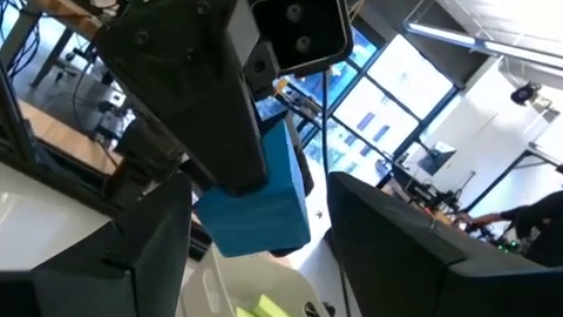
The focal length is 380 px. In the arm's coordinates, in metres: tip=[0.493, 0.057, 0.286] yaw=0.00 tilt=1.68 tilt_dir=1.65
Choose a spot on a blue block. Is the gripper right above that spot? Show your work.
Blue block: pixel (255, 223)
Spot straight below the gripper: (270, 191)
Gap right in the picture ~ 0.003 m
Gap up in the picture ~ 0.001 m
Picture right, in the arm's axes = (cos(yaw), sin(yaw)) = (cos(0.00), sin(0.00)) = (1.000, 0.000)
Picture up, in the arm's axes = (-sin(yaw), cos(yaw)) = (0.000, 1.000)
Move = gap right * picture right + gap up * picture up = 0.003 * (1.000, 0.000) + 0.001 * (0.000, 1.000) = (0.003, 0.001) m
New position = tip + move = (0.493, 0.057) + (0.003, 0.001) = (0.496, 0.058) m
Distance to move = sqrt(0.003**2 + 0.001**2) = 0.003 m
Lined up (within 0.02 m)? 0.003 < 0.02, so yes
